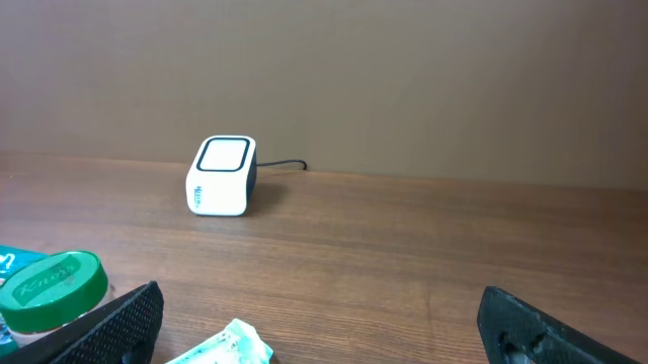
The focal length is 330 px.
Say which is more distant from the camera: pixel column 234, row 290 or pixel column 434, row 146.
Answer: pixel column 434, row 146
Say which is more distant from the camera: pixel column 130, row 159 or pixel column 267, row 41.
Answer: pixel column 130, row 159
Say which is more distant from the camera: pixel column 396, row 154 or pixel column 503, row 322.
Answer: pixel column 396, row 154
How far is pixel column 267, row 41 from pixel column 130, row 159 in centimetres?
Answer: 39.8
From this vantage point, how far off is pixel column 78, row 46 in centimetres?
Answer: 61.0
What distance is there between pixel column 503, row 322 and pixel column 234, row 290 in centimetres?
Answer: 32.0
